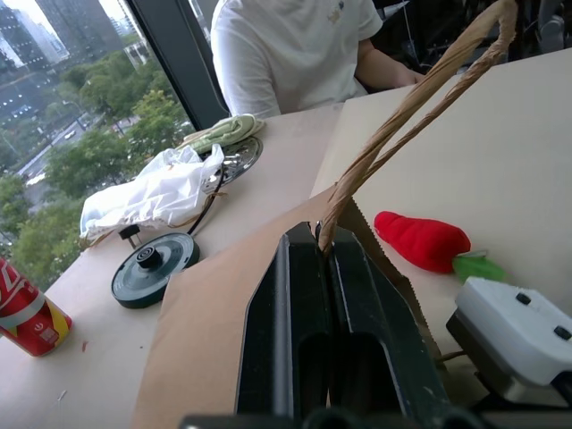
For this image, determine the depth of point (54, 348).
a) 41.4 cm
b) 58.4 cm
a
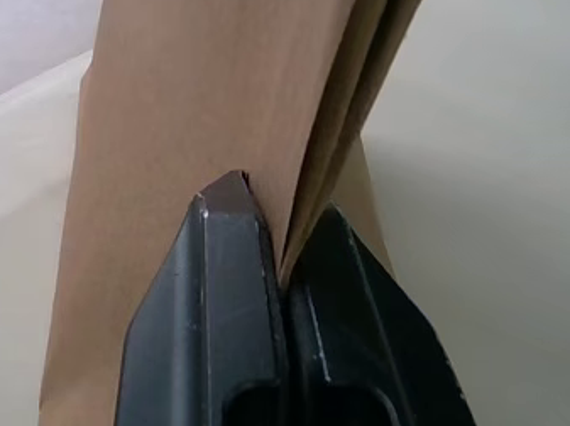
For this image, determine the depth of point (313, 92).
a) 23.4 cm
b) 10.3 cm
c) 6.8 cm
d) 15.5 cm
c
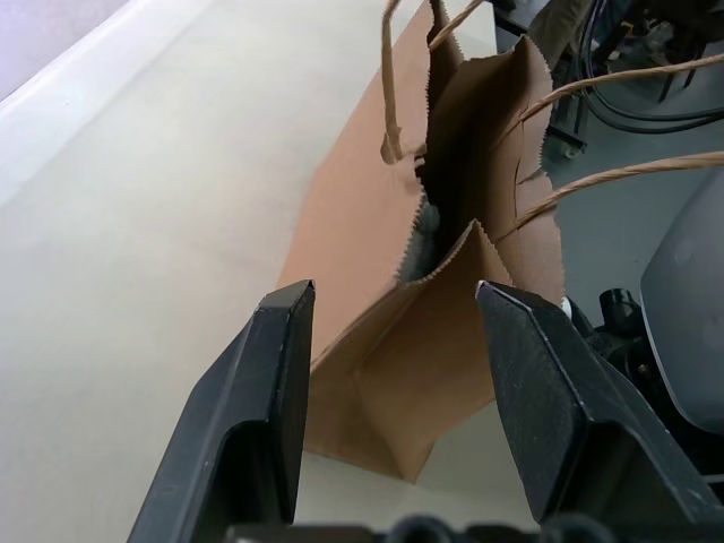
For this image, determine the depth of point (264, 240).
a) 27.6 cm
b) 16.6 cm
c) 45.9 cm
a
